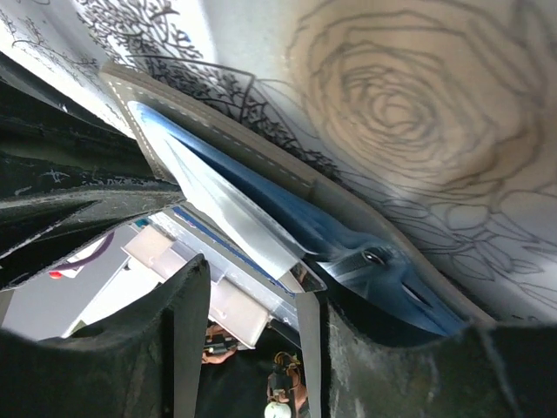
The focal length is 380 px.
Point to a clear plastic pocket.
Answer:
(229, 209)

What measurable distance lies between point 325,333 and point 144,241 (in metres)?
0.574

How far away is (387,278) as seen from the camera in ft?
0.295

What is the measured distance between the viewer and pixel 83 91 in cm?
16.4

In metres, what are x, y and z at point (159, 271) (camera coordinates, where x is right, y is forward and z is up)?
(-0.191, 0.590, -0.100)

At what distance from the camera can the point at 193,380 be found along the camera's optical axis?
10.9 centimetres

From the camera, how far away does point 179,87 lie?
0.095 metres

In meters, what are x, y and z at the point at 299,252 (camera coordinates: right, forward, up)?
(0.006, 0.104, -0.012)

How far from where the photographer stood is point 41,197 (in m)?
0.104

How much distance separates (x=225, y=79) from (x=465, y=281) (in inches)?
2.72

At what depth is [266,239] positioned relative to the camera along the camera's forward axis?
10.9cm

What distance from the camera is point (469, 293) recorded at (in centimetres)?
9.1

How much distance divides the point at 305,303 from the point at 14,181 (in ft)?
0.308

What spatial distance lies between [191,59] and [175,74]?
13mm

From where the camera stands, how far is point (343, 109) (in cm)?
6.2

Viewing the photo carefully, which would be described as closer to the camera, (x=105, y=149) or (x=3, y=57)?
(x=105, y=149)

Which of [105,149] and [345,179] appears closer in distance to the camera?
[345,179]

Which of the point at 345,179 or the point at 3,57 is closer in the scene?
the point at 345,179
